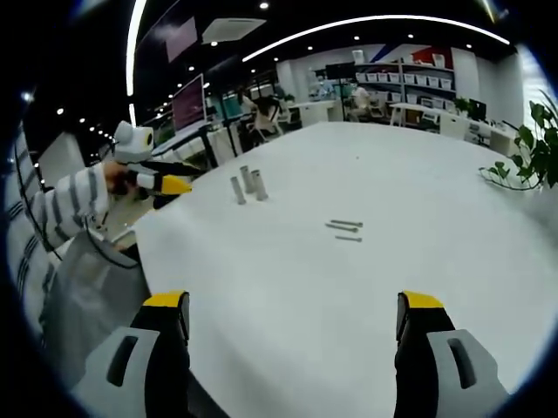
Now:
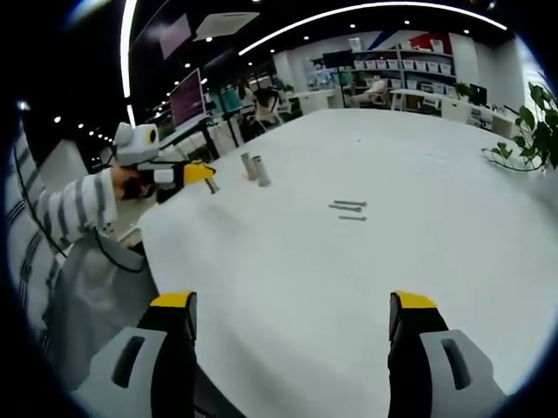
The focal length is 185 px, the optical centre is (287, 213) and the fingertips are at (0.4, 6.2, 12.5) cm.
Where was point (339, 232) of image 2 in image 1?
[335, 252]
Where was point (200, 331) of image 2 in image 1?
[192, 332]
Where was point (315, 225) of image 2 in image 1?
[311, 244]
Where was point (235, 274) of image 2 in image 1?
[231, 286]
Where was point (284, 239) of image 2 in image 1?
[280, 256]
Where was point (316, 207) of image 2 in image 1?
[313, 225]
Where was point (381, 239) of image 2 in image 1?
[376, 260]
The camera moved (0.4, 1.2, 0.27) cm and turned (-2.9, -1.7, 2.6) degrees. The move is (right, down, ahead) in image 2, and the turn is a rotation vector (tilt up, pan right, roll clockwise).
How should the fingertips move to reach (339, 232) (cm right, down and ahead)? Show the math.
Same point in image 1: (335, 252)
Lens distortion: small
Without the rotation = (335, 252) rotated by (2.9, 1.7, -2.6) degrees = (342, 240)
Disparity in y = 240 - 232 = 8 px, too small to triangulate
Depth ≈ 24.0 cm
Right of the camera ≈ 6.9 cm
Down from the camera ≈ 2.6 cm
Offset = (right, down, depth) - fingertips = (6.9, 2.6, 24.0) - (0.4, 6.2, 12.5) = (6.5, -3.6, 11.5) cm
Is that point where the fingertips would close? no
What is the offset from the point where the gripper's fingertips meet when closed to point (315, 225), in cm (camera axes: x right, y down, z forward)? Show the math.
Same point in image 1: (311, 244)
Lens distortion: small
Without the rotation = (311, 244) rotated by (2.9, 1.7, -2.6) degrees = (318, 233)
Disparity in y = 233 - 225 = 8 px, too small to triangulate
Depth ≈ 26.2 cm
Right of the camera = (x - centre x) · depth / focal length = (315 - 287) · 26.2 / 185 = 4.0 cm
Down from the camera = (y - centre y) · depth / focal length = (225 - 213) · 26.2 / 185 = 1.7 cm
Offset = (right, down, depth) - fingertips = (4.0, 1.7, 26.2) - (0.4, 6.2, 12.5) = (3.6, -4.5, 13.7) cm
Is that point where the fingertips would close? no
